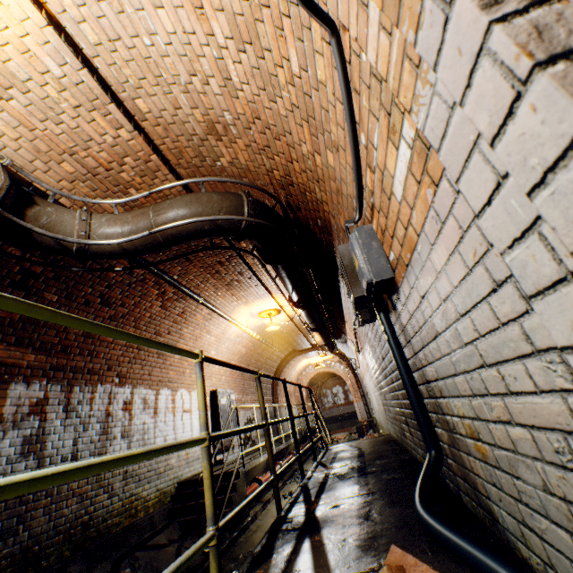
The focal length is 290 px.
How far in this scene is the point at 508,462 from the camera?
104cm

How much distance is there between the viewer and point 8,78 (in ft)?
7.90

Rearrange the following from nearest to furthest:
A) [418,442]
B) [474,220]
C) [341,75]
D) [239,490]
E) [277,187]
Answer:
1. [474,220]
2. [341,75]
3. [418,442]
4. [277,187]
5. [239,490]

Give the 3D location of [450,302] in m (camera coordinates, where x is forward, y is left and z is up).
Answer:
(1.11, -0.64, -0.06)

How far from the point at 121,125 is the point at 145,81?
21.9 inches

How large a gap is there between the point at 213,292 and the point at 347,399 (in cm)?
3067

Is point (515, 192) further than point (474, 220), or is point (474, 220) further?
point (474, 220)

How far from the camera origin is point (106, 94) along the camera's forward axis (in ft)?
8.75

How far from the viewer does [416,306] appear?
5.08 feet

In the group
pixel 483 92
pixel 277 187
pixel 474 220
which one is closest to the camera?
pixel 483 92

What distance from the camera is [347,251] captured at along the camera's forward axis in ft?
7.60

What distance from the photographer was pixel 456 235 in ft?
3.01

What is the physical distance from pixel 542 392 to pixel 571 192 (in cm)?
66

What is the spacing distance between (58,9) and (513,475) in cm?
395

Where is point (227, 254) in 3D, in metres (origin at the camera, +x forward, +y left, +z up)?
(5.50, 1.13, 0.61)

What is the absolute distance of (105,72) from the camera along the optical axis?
2590 mm

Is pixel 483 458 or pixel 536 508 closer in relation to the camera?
pixel 536 508

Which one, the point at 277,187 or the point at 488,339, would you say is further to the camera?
the point at 277,187

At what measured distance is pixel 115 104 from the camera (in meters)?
2.77

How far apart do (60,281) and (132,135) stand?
2.41 meters

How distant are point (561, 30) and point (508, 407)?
1.00m

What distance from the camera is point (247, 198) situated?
2977 millimetres

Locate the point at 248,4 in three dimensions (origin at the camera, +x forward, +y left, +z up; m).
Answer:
(1.66, 0.22, 1.64)
